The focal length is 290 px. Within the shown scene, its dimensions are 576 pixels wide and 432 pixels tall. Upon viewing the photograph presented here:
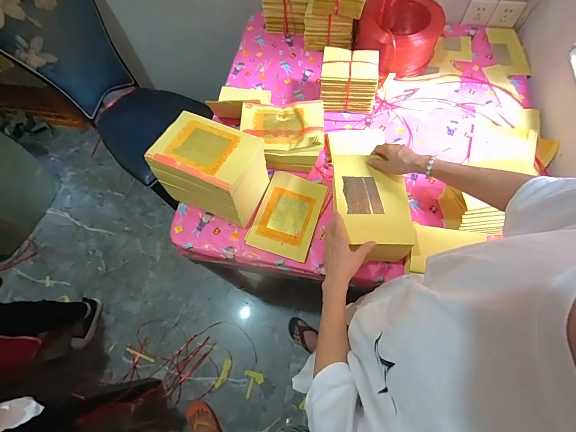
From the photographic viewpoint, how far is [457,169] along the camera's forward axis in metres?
0.536

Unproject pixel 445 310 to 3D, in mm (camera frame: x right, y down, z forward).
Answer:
(132, 79, 240)

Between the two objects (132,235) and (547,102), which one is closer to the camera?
(547,102)

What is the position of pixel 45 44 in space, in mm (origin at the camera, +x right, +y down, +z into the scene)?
(-917, -648, 1087)

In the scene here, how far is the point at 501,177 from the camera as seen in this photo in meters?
0.494

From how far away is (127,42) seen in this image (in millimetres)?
1377

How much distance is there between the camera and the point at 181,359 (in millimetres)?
1314

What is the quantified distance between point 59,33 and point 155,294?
117.2 cm

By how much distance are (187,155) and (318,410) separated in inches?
21.95

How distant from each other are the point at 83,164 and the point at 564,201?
2.242 m

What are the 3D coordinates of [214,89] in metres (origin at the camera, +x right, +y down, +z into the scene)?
(-0.505, -0.871, 1.974)

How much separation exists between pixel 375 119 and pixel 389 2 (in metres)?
0.388

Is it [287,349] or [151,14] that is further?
[151,14]

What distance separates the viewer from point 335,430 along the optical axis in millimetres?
311

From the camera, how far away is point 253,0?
4.257ft

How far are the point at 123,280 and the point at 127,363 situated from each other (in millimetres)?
385

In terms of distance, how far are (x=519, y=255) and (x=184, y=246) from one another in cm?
69.8

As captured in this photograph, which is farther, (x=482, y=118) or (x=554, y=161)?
(x=482, y=118)

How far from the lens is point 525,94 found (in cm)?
87.6

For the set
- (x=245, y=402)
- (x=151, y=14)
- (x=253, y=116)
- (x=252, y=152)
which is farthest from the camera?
(x=151, y=14)

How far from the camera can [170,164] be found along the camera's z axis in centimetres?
65.2

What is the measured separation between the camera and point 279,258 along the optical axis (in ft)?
2.383

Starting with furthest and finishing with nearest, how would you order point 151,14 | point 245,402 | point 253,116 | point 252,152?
point 151,14 > point 245,402 > point 253,116 > point 252,152
